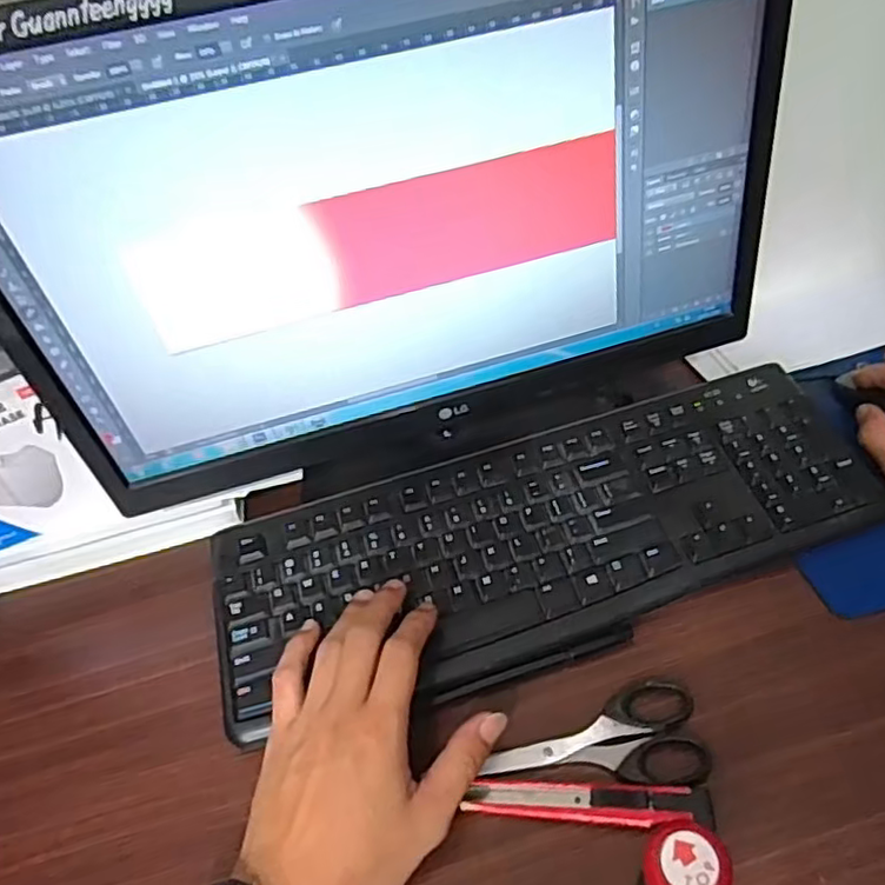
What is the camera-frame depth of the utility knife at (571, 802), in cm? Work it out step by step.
Opposite edges: (461, 800), (713, 810)
Physical size across the line of sight: about 13.1 cm
Apparent size = sqrt((713 - 461)^2 + (810 - 800)^2) = 252 px
Focal length: about 710 px
Distance = focal length * physical size / apparent size = 710 * 13.1 / 252 = 36.9 cm
